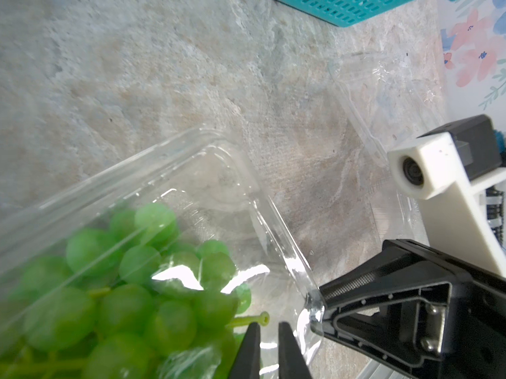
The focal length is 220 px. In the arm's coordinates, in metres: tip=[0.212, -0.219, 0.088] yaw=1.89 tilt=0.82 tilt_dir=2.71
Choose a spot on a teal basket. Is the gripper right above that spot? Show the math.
Teal basket: pixel (342, 13)
Going straight down, the gripper lands at: (204, 290)
Error right in the image ~ 0.129 m
Error up in the image ~ 0.249 m
Image right, in the arm's axes = (cos(yaw), sin(yaw)) = (cos(1.89), sin(1.89)) = (-0.314, 0.949)
Image up, in the arm's axes = (-sin(yaw), cos(yaw)) = (-0.949, -0.314)
Move = error right * image right + error up * image up = 0.129 * (-0.314, 0.949) + 0.249 * (-0.949, -0.314) = (-0.277, 0.044) m
New position = tip + move = (0.212, -0.219) + (-0.277, 0.044) = (-0.065, -0.175) m
Length of the move = sqrt((-0.277)**2 + 0.044**2) = 0.280 m
Lined up (within 0.02 m)? 0.280 >= 0.02, so no
